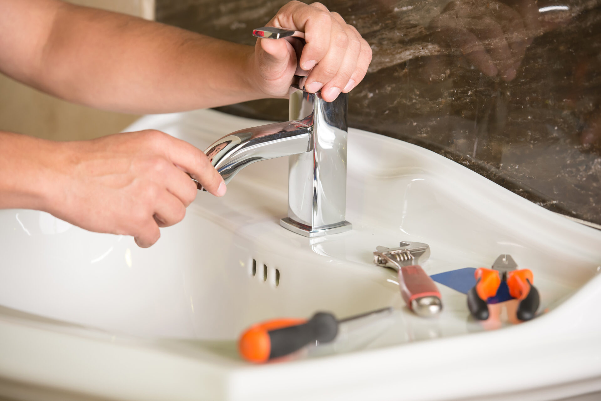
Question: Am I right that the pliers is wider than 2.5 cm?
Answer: Yes.

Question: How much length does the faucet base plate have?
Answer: Estimated 7.0 cm.

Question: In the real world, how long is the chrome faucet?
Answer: I'd say 20.2 cm.

